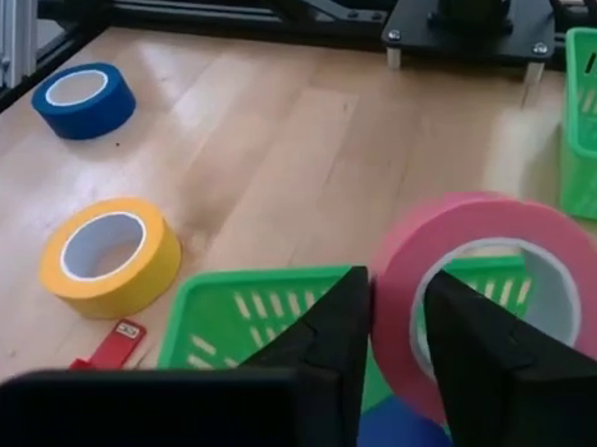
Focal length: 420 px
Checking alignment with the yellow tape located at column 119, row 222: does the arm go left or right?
left
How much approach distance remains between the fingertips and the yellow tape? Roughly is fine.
4 in
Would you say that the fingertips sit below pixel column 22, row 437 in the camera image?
no
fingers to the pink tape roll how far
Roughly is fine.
1 in
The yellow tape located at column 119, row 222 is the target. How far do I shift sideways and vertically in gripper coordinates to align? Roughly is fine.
6 in to the left; 1 in down
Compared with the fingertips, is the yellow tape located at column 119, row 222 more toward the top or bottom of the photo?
top
